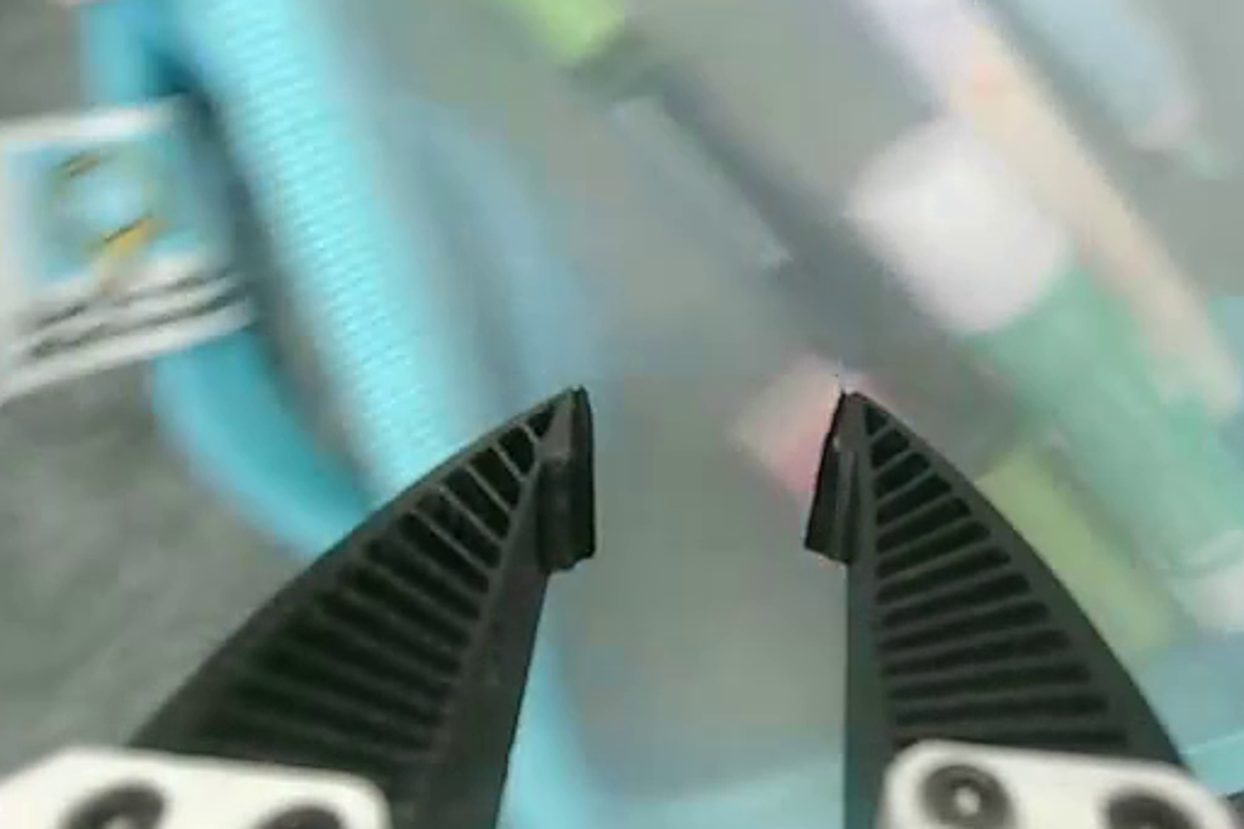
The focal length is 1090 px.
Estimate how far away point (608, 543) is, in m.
0.15
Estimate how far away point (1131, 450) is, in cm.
15.7
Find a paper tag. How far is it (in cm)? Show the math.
Position in the image: (83, 234)
Opposite edges: (50, 118), (116, 365)
Apparent size = √((116 − 50)² + (365 − 118)²) = 256 px
True size ≈ 3.2 cm
Depth = focal length × true size ÷ apparent size = 1090 × 3.2 ÷ 256 = 13.6 cm
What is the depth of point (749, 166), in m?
0.15
